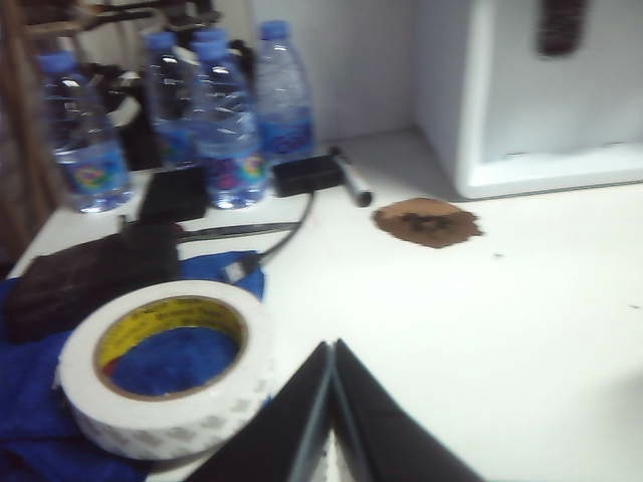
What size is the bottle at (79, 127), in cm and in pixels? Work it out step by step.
True size ≈ 15.8 cm
Edge pixels: (57, 52), (104, 210)
Size in pixels = √((104 − 57)² + (210 − 52)²) = 165 px
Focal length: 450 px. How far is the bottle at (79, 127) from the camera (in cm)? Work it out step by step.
Depth = focal length × true size ÷ size in pixels = 450 × 15.8 ÷ 165 = 43.1 cm
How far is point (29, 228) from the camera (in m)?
1.778
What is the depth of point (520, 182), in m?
0.420
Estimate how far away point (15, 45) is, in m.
1.850
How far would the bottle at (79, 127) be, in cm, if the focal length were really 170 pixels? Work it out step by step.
Depth = focal length × true size ÷ size in pixels = 170 × 15.8 ÷ 165 = 16.3 cm
